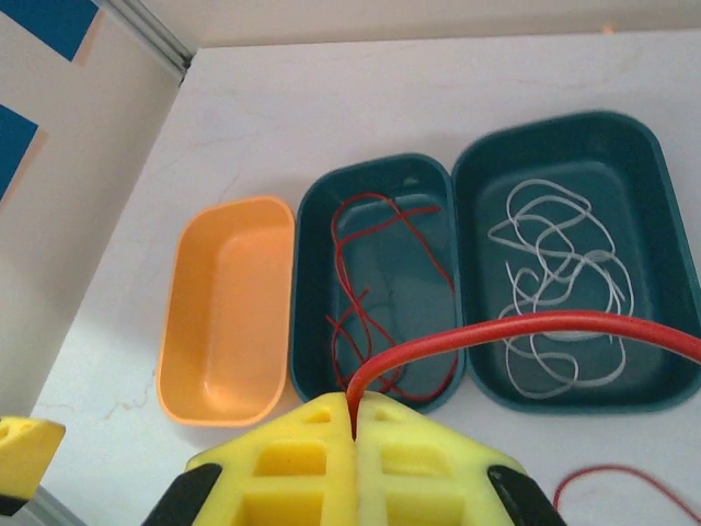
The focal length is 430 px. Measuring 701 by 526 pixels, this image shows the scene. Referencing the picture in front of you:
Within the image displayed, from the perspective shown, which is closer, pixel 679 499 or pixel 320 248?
pixel 679 499

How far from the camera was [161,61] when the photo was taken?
75.1 centimetres

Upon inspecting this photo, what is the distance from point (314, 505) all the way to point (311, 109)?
1.899 ft

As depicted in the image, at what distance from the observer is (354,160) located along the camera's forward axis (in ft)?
1.728

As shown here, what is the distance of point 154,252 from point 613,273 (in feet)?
1.861

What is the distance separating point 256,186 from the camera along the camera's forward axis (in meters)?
0.578

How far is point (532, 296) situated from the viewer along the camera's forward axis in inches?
15.39

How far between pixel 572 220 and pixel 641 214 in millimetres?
53

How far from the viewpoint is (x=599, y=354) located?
1.167 ft

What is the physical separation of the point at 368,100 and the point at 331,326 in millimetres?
290

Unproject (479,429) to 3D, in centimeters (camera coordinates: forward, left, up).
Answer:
(38.0, -11.6, -14.7)

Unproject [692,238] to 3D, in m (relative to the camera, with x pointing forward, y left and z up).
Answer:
(0.360, -0.291, 0.021)

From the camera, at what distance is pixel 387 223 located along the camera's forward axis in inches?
18.69

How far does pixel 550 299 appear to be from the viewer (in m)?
0.385

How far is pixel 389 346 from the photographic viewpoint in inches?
17.04

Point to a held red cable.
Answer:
[526,321]

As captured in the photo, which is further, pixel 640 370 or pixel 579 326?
pixel 640 370

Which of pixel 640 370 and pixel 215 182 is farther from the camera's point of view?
pixel 215 182
